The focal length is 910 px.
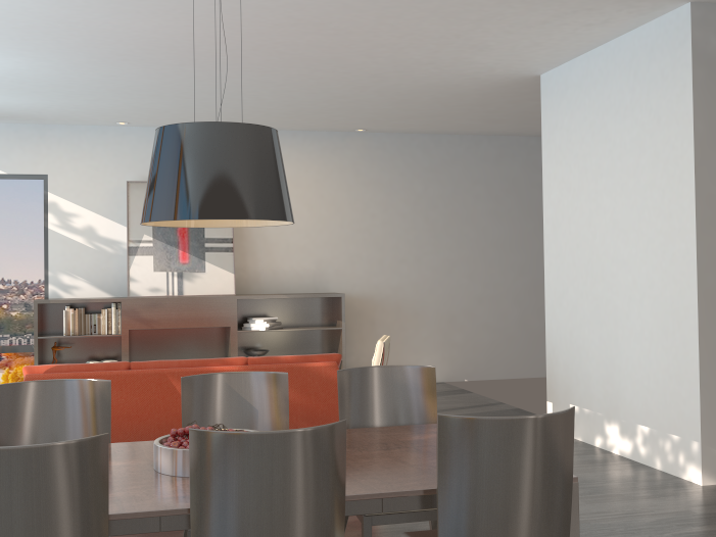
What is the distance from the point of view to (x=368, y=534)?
3.69m

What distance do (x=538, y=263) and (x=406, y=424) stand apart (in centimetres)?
785

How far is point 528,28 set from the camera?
645 centimetres

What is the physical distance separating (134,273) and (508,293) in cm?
470

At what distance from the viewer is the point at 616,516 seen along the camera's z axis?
5.17 metres

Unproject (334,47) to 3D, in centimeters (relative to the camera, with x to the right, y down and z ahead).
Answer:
(-18, -171, 695)

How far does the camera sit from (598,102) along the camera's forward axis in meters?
7.05

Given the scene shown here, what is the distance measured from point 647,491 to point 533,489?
10.7 ft

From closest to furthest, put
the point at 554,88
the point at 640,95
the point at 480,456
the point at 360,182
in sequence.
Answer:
the point at 480,456 < the point at 640,95 < the point at 554,88 < the point at 360,182

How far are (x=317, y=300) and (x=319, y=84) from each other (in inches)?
132

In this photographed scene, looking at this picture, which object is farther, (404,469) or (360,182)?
(360,182)

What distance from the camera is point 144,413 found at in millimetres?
5909

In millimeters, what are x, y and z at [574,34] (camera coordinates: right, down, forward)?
(1601, -1733, 6640)

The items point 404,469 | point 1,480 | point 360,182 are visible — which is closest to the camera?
point 1,480

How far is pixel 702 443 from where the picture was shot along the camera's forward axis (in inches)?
230

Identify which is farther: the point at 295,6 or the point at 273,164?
the point at 295,6

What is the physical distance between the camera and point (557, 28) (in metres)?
6.46

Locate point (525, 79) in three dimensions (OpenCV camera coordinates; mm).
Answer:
(1528, -1728, 8205)

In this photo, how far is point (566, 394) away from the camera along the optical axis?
7.67m

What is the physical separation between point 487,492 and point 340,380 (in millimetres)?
1450

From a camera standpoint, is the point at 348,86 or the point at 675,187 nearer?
the point at 675,187

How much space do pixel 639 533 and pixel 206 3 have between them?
161 inches

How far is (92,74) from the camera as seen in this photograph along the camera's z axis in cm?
777
